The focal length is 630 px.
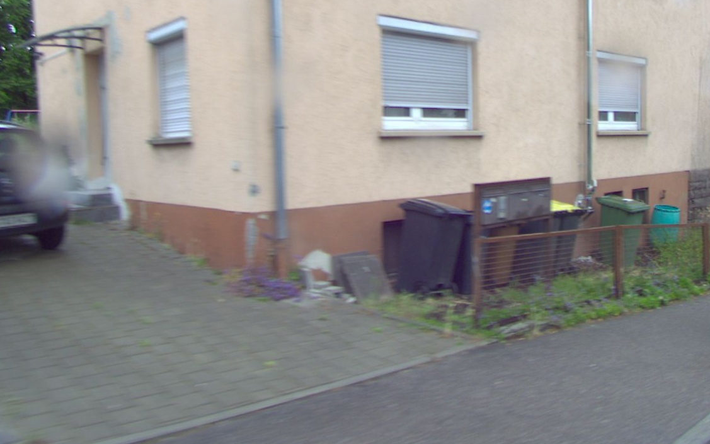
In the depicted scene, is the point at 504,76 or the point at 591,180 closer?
the point at 504,76

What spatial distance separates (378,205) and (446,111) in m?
1.89

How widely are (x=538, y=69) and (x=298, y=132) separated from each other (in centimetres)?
445

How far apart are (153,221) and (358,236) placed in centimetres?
289

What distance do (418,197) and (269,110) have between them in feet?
6.97

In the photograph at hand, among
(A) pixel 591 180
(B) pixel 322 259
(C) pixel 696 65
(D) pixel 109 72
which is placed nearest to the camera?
(B) pixel 322 259

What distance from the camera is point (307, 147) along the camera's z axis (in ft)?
21.6

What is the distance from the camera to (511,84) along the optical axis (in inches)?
346

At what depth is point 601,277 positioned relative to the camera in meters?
8.48

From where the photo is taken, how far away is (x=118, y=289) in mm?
5968

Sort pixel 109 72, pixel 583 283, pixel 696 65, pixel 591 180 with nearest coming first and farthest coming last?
pixel 583 283, pixel 109 72, pixel 591 180, pixel 696 65

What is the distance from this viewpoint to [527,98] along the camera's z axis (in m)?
9.03

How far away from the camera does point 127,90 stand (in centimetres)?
861

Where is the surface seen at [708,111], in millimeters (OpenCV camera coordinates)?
(7576, -2283, 13180)

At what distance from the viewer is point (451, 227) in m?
6.92

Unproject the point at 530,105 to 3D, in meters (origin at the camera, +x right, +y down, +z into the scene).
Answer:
(2.59, -1.65, 9.10)

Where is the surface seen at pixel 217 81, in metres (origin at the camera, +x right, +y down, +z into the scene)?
(-1.46, -1.43, 6.59)

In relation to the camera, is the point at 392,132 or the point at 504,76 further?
the point at 504,76

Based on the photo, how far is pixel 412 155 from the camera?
7610 mm

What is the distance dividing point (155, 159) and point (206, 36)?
203 centimetres

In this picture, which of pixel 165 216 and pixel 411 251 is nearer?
pixel 411 251

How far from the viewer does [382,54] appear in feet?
23.8

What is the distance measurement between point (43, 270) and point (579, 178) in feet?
25.5
